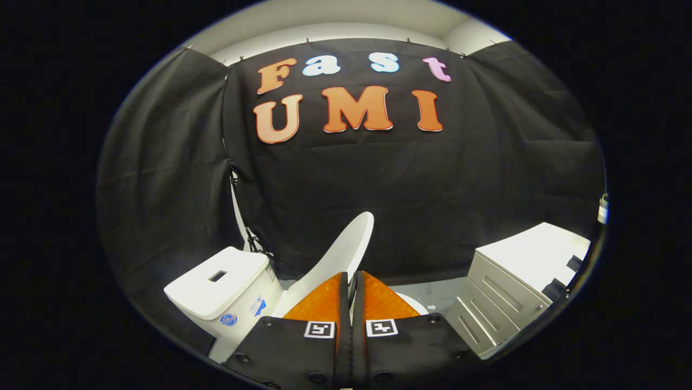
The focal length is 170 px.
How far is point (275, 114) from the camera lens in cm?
104.5

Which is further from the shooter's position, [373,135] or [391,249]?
[391,249]

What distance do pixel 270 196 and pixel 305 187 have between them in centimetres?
32.9

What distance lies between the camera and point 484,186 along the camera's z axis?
1.085 meters

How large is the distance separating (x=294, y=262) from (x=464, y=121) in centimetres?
201.9

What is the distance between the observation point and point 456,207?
1.167 meters

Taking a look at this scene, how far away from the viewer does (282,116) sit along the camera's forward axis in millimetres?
1048

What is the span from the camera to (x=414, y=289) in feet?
4.668

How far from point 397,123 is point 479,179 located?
2.651 feet

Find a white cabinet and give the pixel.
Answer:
(508, 287)

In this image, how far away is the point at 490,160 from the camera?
1.023m

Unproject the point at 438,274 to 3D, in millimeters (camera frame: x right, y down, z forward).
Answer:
(870, 871, 1406)

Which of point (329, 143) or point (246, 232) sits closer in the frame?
point (329, 143)

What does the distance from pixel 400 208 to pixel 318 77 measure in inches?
49.70

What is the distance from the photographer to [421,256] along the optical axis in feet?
4.387

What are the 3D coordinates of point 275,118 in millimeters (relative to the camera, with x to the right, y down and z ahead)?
(-546, -661, 1057)

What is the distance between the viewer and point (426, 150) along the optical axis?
42.40 inches

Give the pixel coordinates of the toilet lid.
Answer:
(338,254)
